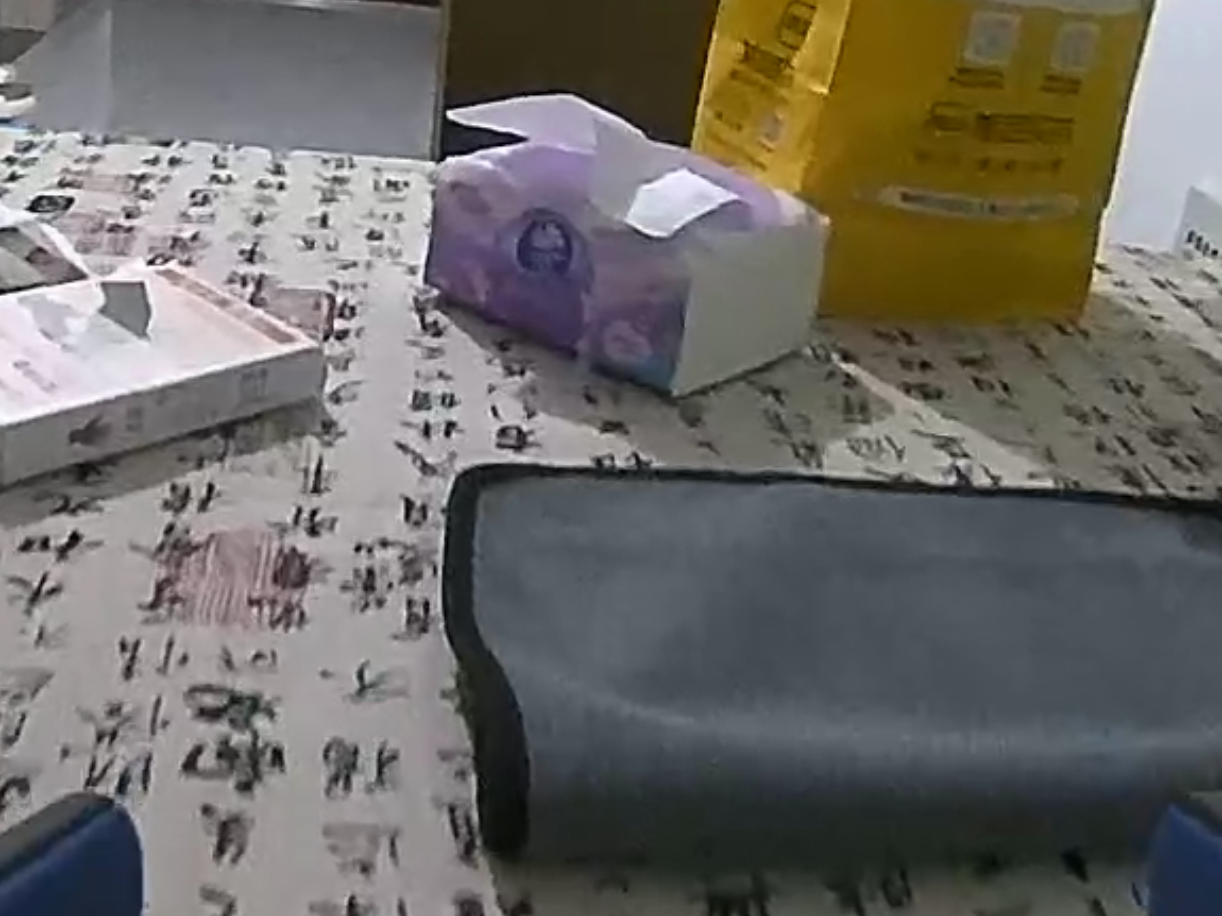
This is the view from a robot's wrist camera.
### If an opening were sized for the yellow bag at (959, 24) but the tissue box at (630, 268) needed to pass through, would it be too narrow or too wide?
too wide

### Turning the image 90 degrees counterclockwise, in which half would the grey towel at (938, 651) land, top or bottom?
top

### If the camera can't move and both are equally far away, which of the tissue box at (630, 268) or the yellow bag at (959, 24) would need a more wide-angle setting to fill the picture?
the yellow bag

